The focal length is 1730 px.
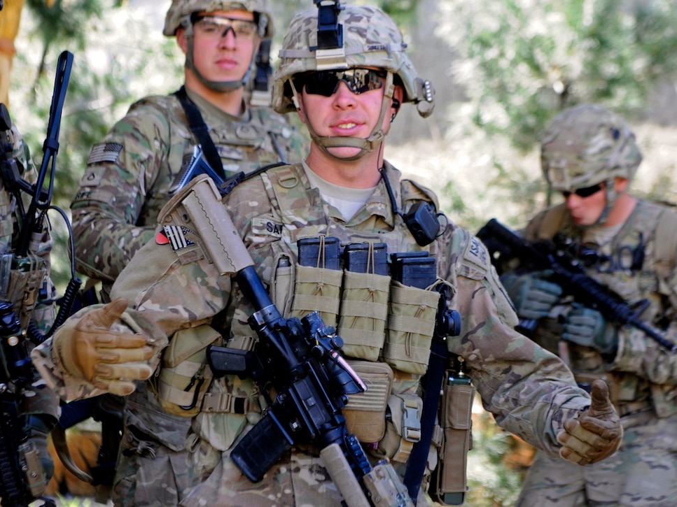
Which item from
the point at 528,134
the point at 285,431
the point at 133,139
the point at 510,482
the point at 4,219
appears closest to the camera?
the point at 285,431

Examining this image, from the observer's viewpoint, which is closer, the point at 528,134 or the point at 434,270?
the point at 434,270

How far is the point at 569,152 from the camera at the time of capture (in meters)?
9.05

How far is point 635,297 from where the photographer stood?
8.71m

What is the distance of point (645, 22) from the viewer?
1637 cm

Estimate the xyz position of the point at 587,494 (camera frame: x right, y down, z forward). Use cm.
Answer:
(123, 119, 853)

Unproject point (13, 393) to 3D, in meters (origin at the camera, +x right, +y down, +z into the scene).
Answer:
(-1.23, 0.53, 6.55)

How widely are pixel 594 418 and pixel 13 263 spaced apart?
2.55 m

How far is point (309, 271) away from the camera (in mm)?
5298

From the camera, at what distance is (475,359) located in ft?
19.2

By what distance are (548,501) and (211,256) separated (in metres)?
3.80

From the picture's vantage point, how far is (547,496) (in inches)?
337

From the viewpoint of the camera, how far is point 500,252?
926 cm

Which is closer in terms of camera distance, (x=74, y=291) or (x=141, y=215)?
(x=74, y=291)

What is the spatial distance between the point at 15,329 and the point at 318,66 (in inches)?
60.5

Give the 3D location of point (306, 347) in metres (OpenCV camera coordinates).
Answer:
(-0.09, 0.28, 5.09)

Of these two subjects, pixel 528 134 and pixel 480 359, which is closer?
pixel 480 359

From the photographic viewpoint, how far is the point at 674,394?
862 cm

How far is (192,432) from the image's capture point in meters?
5.54

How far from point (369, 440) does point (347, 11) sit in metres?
1.79

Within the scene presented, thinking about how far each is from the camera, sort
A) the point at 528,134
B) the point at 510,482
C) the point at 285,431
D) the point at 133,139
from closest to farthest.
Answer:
the point at 285,431 < the point at 133,139 < the point at 510,482 < the point at 528,134

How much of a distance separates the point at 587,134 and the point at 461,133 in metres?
8.65

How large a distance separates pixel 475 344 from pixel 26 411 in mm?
1973
